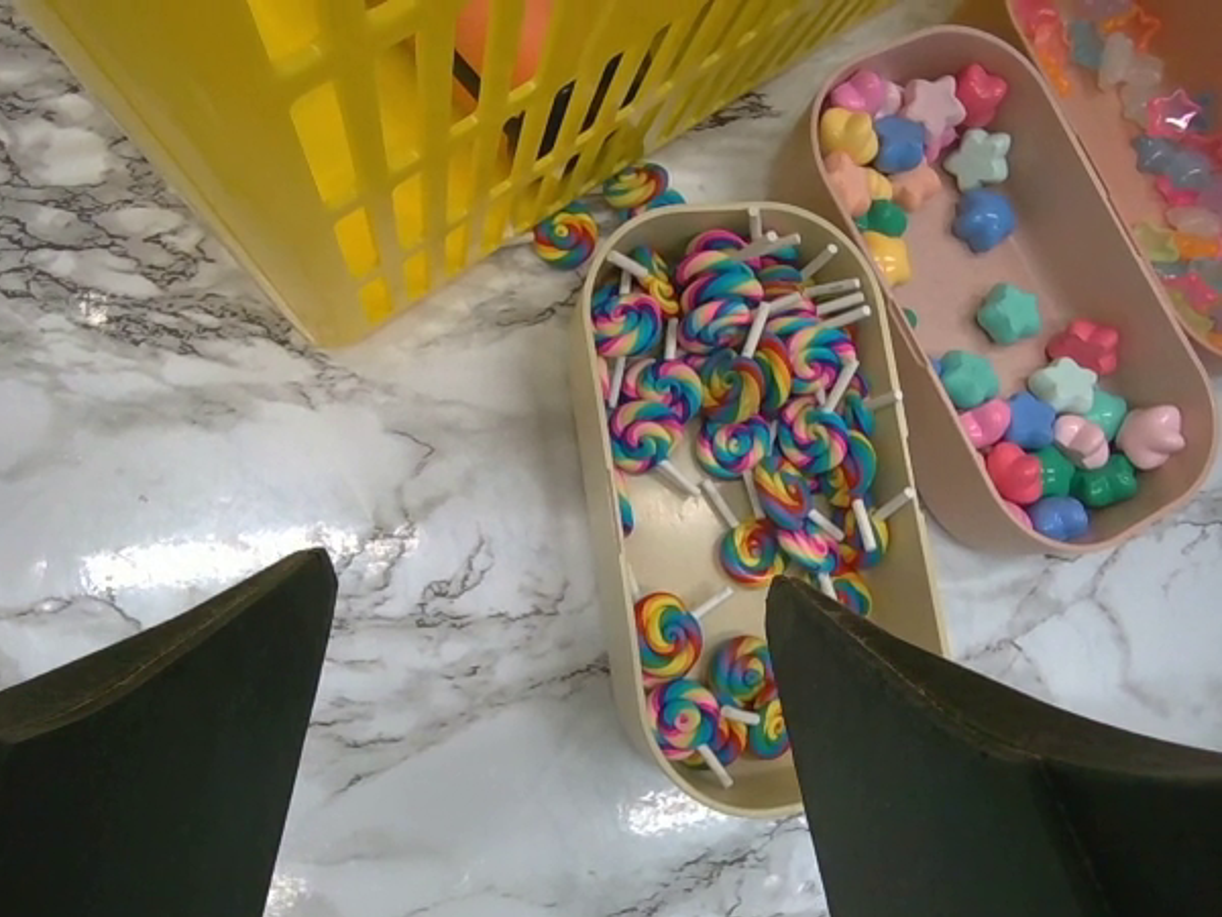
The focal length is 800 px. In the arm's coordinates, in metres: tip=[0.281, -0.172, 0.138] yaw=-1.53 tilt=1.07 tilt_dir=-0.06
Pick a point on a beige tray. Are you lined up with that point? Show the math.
Beige tray: pixel (1070, 253)
Going straight down, the gripper lands at: (488, 621)
Gap right in the image ≈ 0.218 m
Gap up in the image ≈ 0.139 m
Image right, in the arm's axes = (cos(yaw), sin(yaw)) = (cos(-1.53), sin(-1.53)) = (0.041, -0.999)
Image up, in the arm's axes = (-sin(yaw), cos(yaw)) = (0.999, 0.041)
Move = gap right × image right + gap up × image up = 0.218 × (0.041, -0.999) + 0.139 × (0.999, 0.041) = (0.148, -0.212) m
Target = tip + move = (0.281, -0.172) + (0.148, -0.212) = (0.429, -0.384) m
Length of the move = √(0.148² + (-0.212)²) = 0.259 m
Lined up (within 0.02 m)? 0.259 ≥ 0.02, so no
